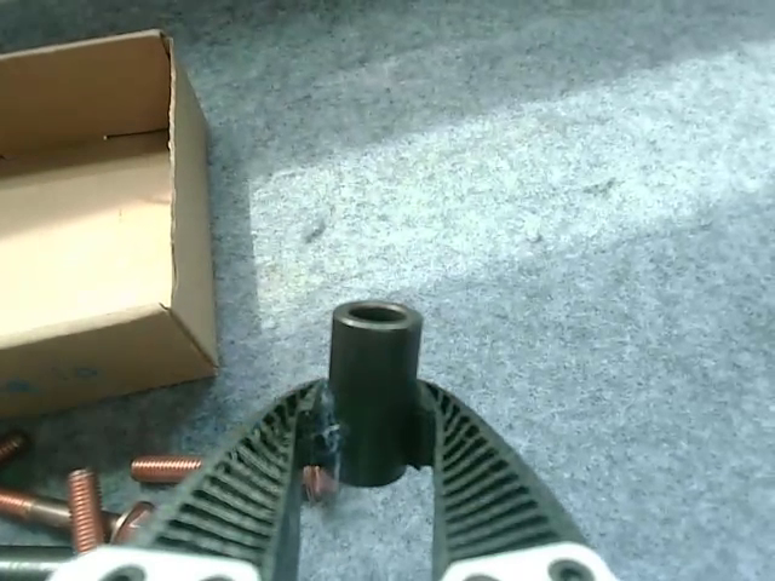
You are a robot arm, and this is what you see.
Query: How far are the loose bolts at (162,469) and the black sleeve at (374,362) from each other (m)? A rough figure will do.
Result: 0.12 meters
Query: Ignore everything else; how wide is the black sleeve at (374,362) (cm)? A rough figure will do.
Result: 2 centimeters
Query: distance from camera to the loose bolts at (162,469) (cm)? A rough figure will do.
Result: 19 centimeters
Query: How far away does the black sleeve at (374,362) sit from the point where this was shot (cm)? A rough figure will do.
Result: 11 centimeters
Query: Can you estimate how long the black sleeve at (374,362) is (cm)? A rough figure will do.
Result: 4 centimeters
